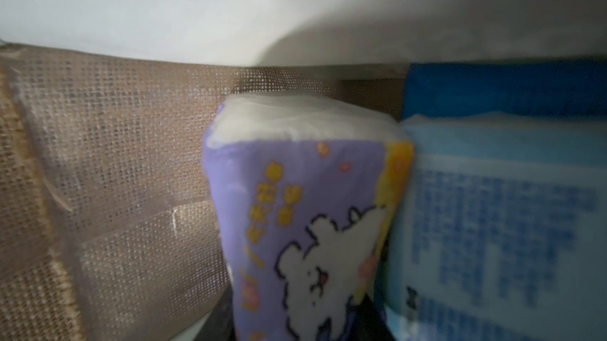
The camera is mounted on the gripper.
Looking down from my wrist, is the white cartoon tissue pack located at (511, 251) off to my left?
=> no
